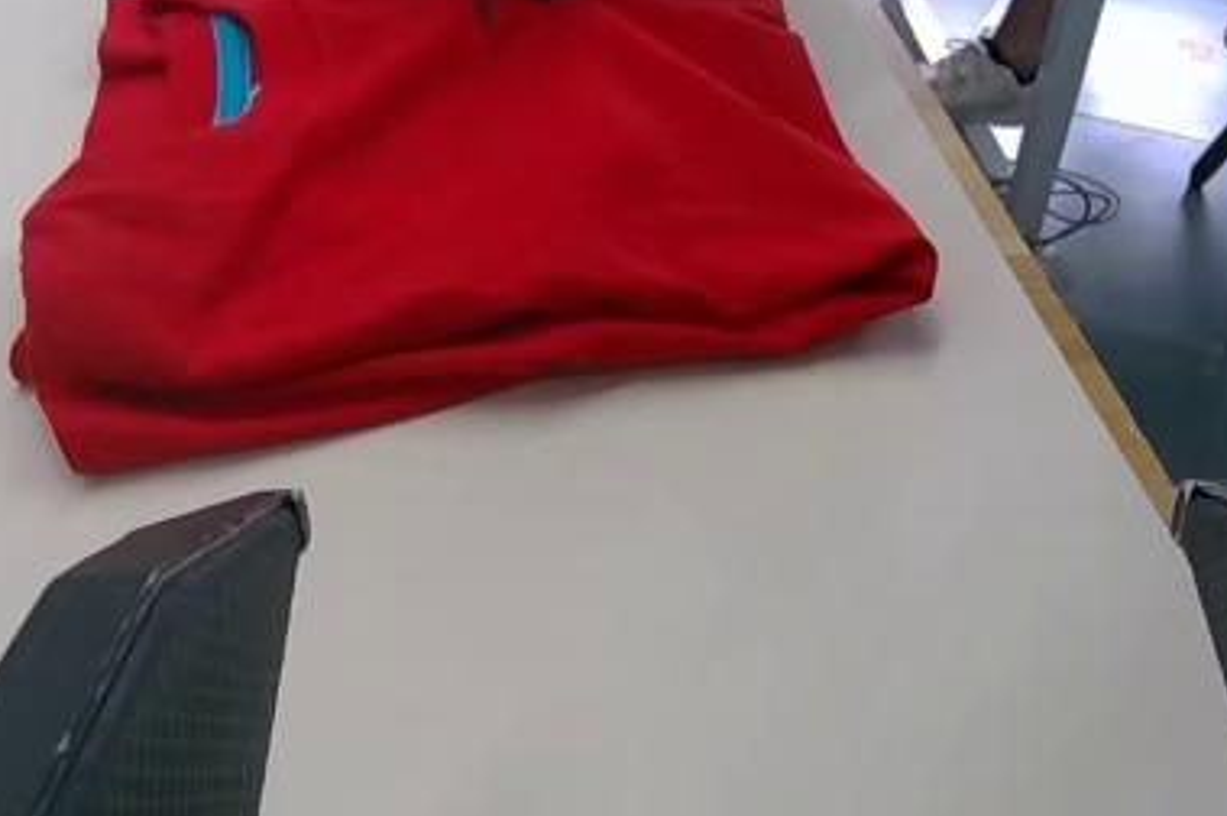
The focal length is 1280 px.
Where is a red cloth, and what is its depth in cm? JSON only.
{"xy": [484, 186], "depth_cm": 33.1}
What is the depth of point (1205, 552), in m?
0.10
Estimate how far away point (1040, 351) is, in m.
0.30
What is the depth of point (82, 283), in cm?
28.4
